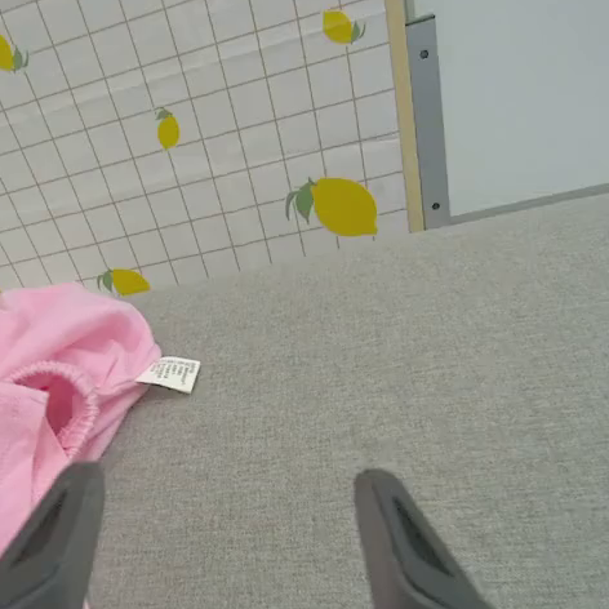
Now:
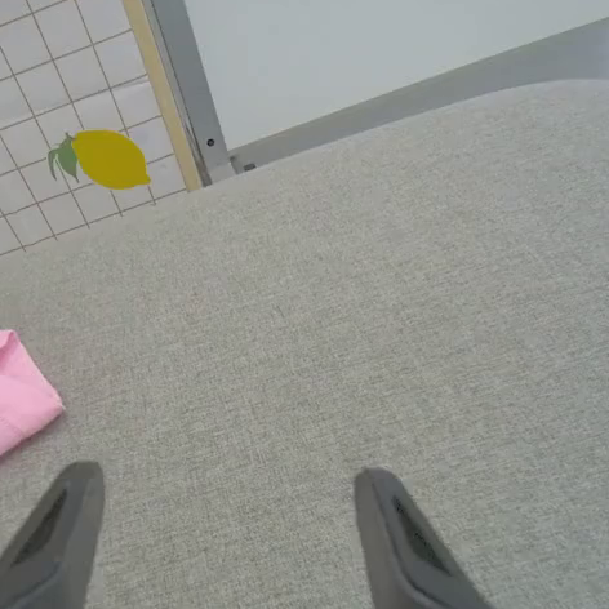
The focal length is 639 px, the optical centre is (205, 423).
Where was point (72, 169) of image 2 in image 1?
[306, 212]
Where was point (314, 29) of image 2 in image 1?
[564, 109]
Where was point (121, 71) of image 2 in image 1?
[375, 126]
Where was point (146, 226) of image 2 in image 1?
[445, 240]
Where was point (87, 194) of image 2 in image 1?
[313, 236]
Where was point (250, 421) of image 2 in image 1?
[605, 405]
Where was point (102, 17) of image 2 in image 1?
[369, 75]
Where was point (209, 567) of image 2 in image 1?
[577, 523]
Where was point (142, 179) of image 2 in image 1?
[369, 230]
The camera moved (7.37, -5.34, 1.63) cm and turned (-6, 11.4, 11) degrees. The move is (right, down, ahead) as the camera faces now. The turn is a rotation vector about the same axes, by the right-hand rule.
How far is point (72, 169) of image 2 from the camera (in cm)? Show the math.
Same point in image 1: (306, 212)
Lens distortion: small
With the camera's turn undone = (306, 212) rotated by (6, -11.4, -11) degrees = (130, 133)
Disparity in x = 130 − 72 = 58 px
Pixels from centre = 130 − 205 = -75 px
Depth = (focal length × move right − pixels from centre × move ahead) / disparity = (639 × 7.37 − (-75) × 1.63) / 58 = (4709.43 − (-122.25)) / 58 = 4831.68 / 58 = 83.3 cm
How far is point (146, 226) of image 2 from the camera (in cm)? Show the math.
Same point in image 1: (445, 240)
Lens distortion: small
With the camera's turn undone = (445, 240) rotated by (6, -11.4, -11) degrees = (271, 145)
Disparity in x = 271 − 146 = 125 px
Pixels from centre = 271 − 205 = 66 px
Depth = (focal length × move right − pixels from centre × move ahead) / disparity = (639 × 7.37 − 66 × 1.63) / 125 = (4709.43 − 107.58) / 125 = 4601.85 / 125 = 36.8 cm
